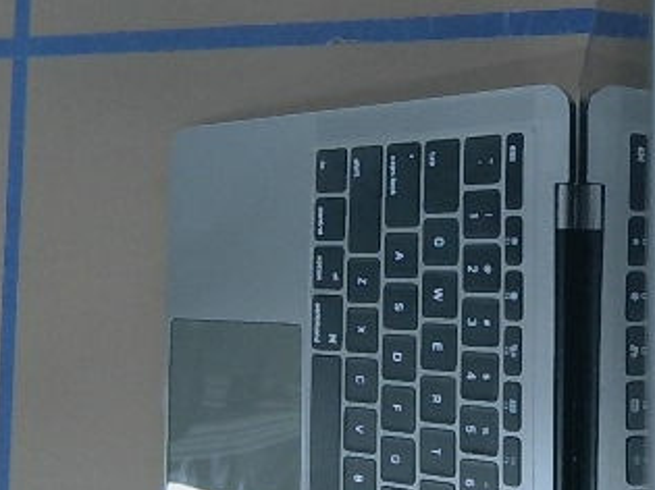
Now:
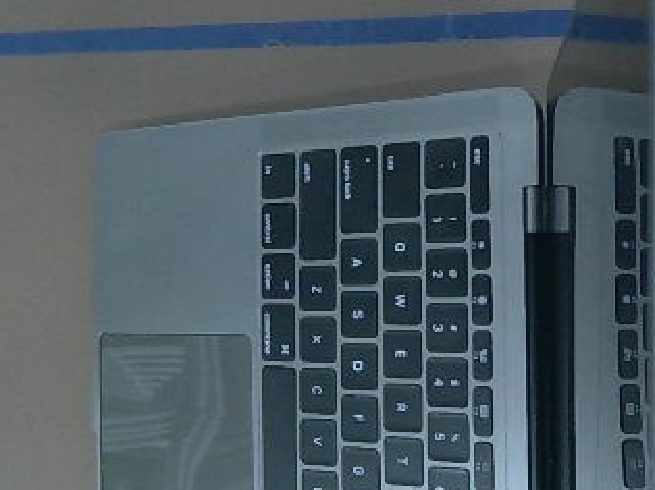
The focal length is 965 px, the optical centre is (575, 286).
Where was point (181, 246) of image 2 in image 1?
[248, 233]
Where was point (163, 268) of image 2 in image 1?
[229, 254]
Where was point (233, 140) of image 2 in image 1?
[292, 136]
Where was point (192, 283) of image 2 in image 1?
[257, 268]
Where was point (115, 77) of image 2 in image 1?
[185, 74]
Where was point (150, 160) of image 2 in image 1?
[218, 152]
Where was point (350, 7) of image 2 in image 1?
[411, 6]
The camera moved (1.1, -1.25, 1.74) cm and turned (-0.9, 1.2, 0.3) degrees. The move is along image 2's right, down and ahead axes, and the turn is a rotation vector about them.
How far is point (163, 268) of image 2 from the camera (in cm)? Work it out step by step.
In image 1: (229, 254)
Lens distortion: small
Corrected for the turn = (229, 254) rotated by (0.9, -1.2, -0.3) degrees = (206, 240)
Parallax in x = 206 - 163 = 43 px
Pixels from centre = 206 - 575 = -369 px
Depth = (focal length × move right - pixels from centre × move ahead) / parallax = (965 × 1.1 - (-369) × 1.74) / 43 = (1061.5 - (-642.06)) / 43 = 1703.56 / 43 = 39.6 cm
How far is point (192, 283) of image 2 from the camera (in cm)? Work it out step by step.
In image 1: (257, 268)
Lens distortion: small
Corrected for the turn = (257, 268) rotated by (0.9, -1.2, -0.3) degrees = (234, 254)
Parallax in x = 234 - 192 = 42 px
Pixels from centre = 234 - 575 = -341 px
Depth = (focal length × move right - pixels from centre × move ahead) / parallax = (965 × 1.1 - (-341) × 1.74) / 42 = (1061.5 - (-593.34)) / 42 = 1654.84 / 42 = 39.4 cm
